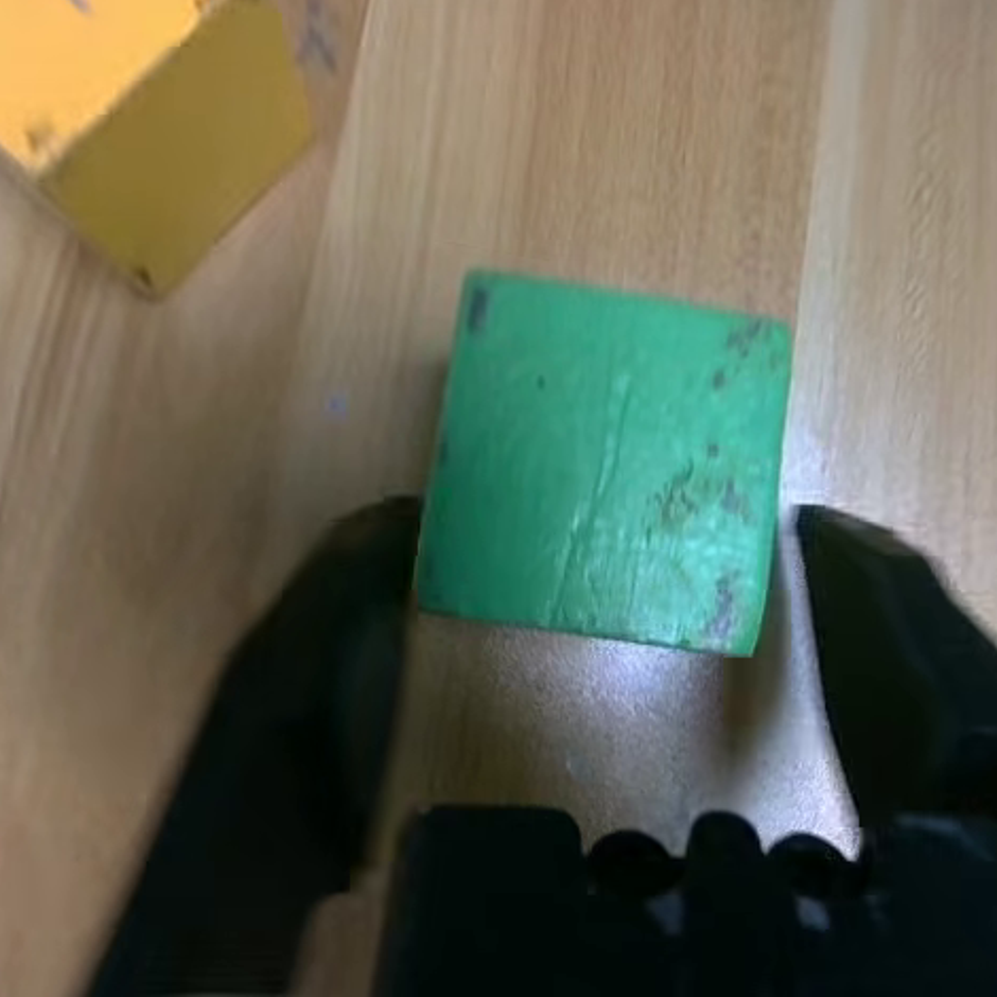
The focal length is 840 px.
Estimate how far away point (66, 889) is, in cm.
11.8
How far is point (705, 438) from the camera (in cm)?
9.3
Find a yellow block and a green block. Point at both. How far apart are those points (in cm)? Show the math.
Yellow block: pixel (151, 100), depth ≈ 10.2 cm
Green block: pixel (603, 499), depth ≈ 9.1 cm
Offset across the image ≈ 7.3 cm
Depth offset = 10.2 - 9.1 = 1.1 cm
Total distance = √(offset across the image² + depth offset²) = √(7.3² + 1.1²) = 7.4 cm
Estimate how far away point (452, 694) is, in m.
0.126
